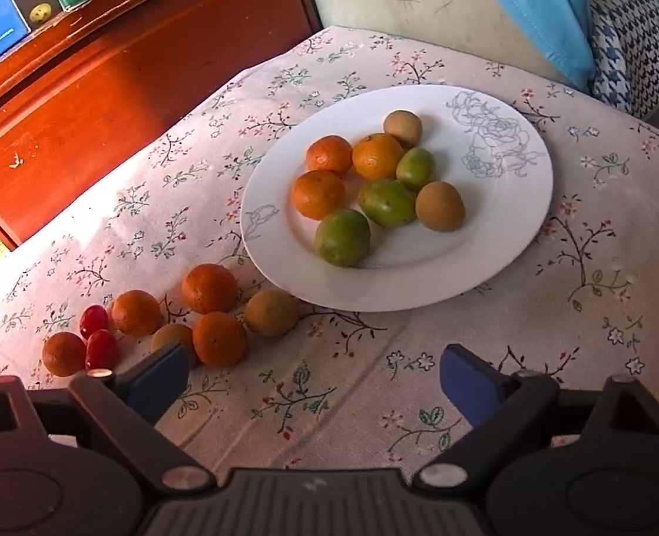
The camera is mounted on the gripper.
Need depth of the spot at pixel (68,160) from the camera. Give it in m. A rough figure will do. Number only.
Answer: 0.39
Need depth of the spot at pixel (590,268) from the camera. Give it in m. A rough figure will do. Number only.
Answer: 0.21
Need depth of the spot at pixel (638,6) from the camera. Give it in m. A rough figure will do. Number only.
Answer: 0.35
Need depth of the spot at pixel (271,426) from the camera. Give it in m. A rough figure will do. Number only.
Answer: 0.21
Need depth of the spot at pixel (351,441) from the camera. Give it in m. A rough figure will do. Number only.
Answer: 0.19
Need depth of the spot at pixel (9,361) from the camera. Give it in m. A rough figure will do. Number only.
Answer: 0.28
